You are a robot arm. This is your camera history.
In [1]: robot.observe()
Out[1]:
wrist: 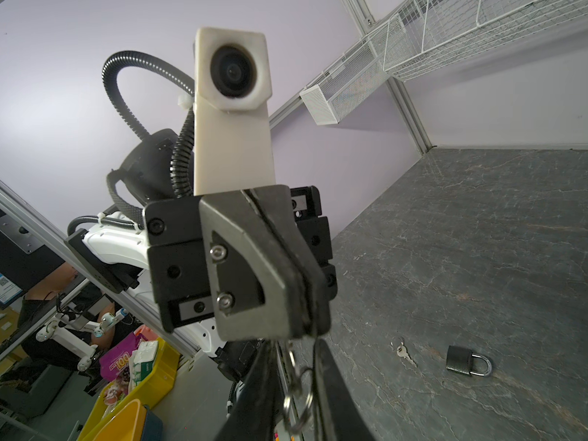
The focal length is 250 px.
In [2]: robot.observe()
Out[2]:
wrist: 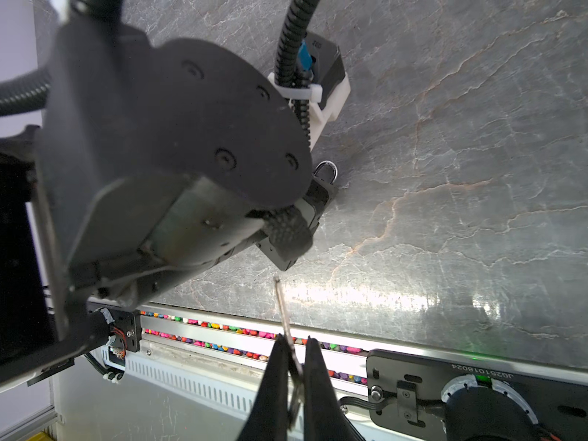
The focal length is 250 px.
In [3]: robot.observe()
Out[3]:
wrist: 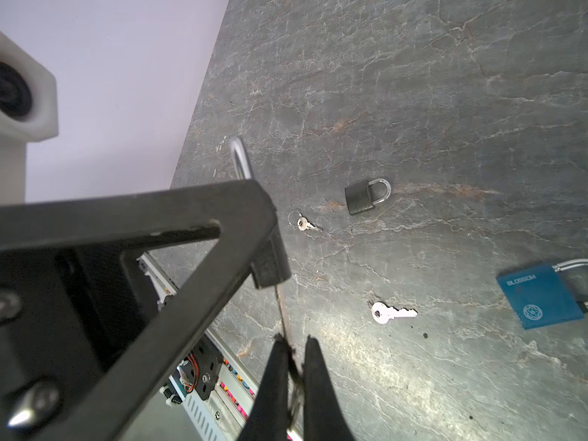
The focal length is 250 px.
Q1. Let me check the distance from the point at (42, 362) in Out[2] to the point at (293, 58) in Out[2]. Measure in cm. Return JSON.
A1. {"answer_cm": 15.3}

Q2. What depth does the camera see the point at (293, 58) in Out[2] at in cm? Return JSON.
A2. {"answer_cm": 11.6}

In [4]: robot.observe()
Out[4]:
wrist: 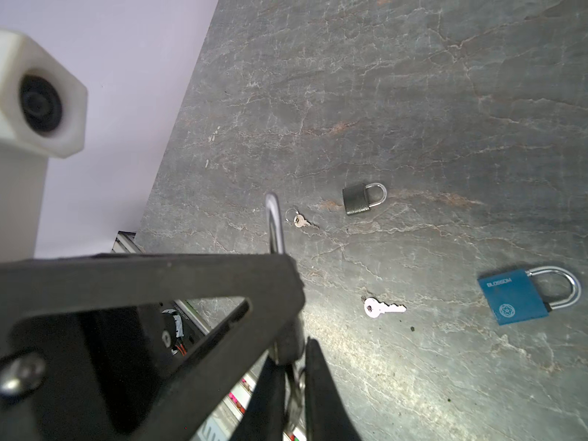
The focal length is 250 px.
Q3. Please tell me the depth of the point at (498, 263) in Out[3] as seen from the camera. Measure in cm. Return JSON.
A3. {"answer_cm": 20.8}

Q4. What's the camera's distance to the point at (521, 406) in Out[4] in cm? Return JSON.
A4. {"answer_cm": 20.9}

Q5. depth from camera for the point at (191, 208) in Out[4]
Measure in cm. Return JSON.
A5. {"answer_cm": 48.5}

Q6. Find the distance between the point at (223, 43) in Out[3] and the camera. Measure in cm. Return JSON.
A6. {"answer_cm": 54.7}

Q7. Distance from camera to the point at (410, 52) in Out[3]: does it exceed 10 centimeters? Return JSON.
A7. {"answer": true}

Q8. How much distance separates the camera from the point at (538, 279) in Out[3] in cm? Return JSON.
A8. {"answer_cm": 18.3}

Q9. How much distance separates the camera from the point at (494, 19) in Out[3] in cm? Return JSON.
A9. {"answer_cm": 23.4}

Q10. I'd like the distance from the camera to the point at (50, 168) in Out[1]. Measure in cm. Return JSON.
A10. {"answer_cm": 62.4}

